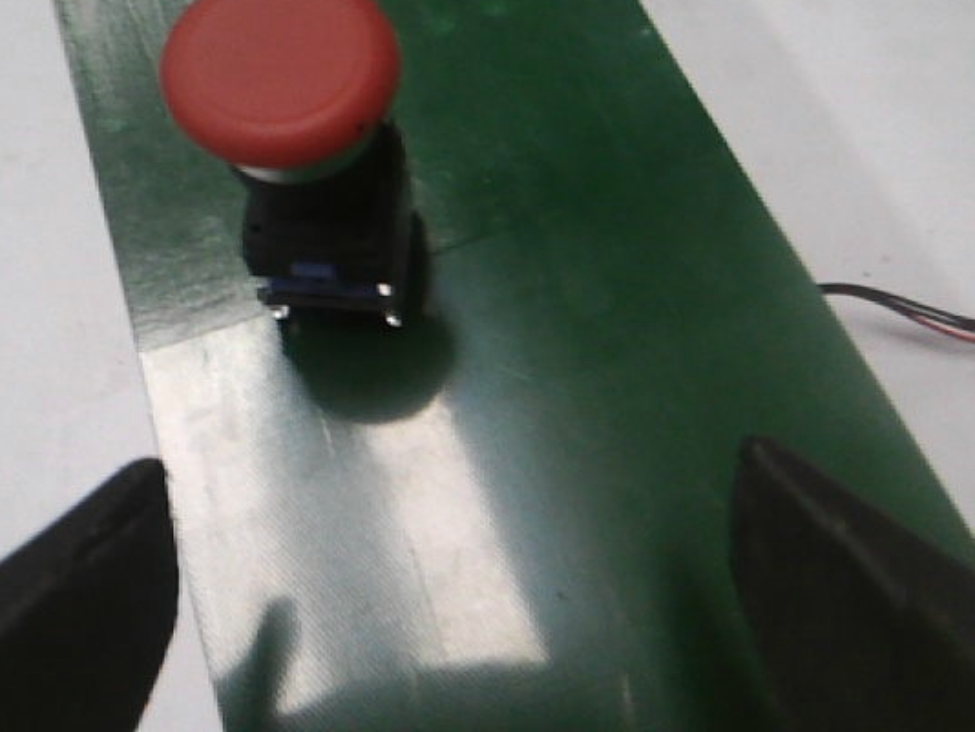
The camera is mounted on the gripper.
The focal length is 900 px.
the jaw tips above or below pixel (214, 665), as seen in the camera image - above
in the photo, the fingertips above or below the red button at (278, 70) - below
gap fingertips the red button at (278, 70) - 7.0 centimeters
